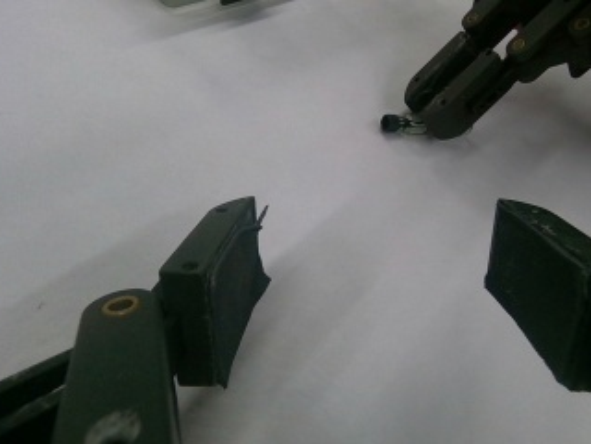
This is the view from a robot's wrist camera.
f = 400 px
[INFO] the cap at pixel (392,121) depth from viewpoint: 180 mm
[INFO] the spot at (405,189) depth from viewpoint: 170 mm
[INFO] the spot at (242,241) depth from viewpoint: 93 mm
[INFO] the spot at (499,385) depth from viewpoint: 135 mm
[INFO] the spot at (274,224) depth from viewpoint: 143 mm
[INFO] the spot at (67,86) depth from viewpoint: 149 mm
